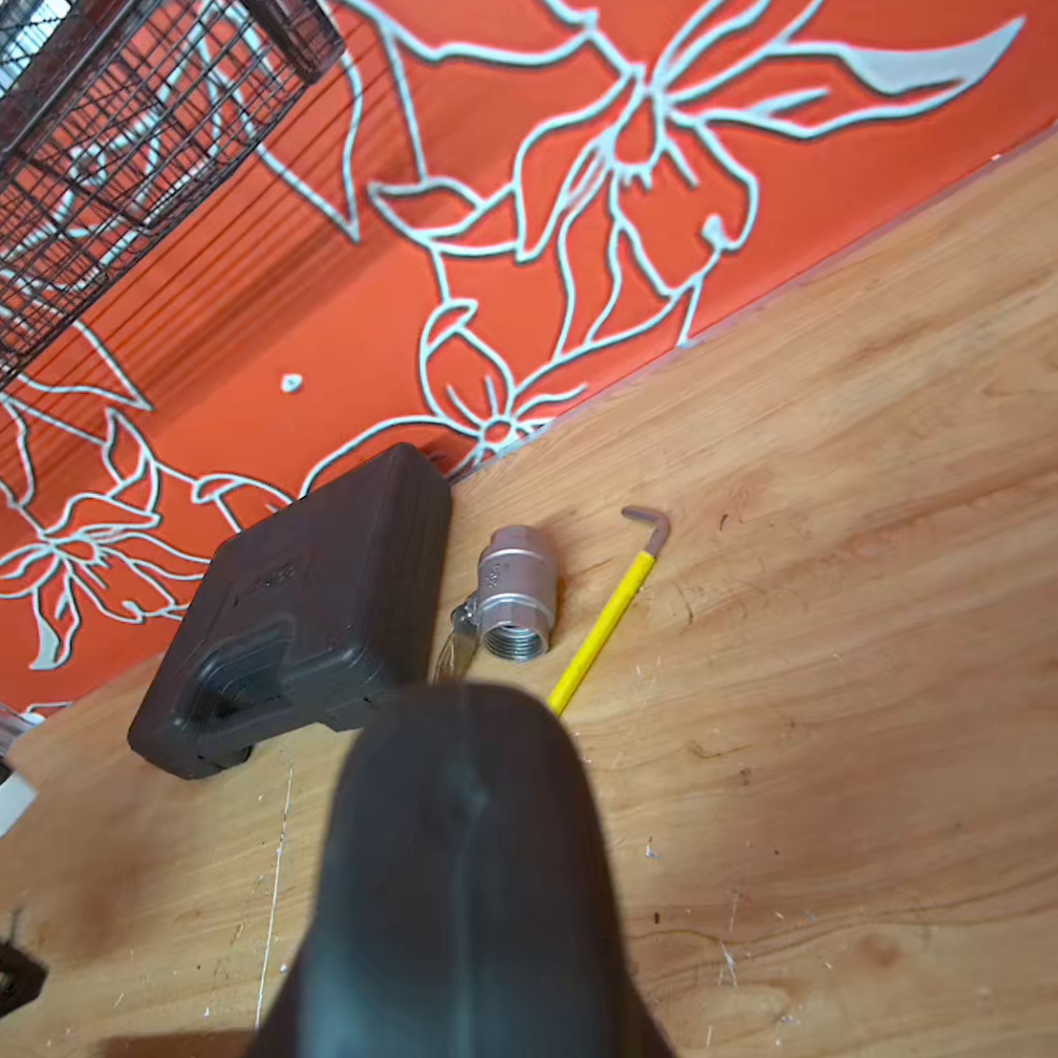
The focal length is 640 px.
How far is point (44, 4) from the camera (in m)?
0.356
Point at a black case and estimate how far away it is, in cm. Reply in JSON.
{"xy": [302, 636], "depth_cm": 39.8}
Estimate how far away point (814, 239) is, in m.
0.447
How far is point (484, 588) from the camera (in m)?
0.358
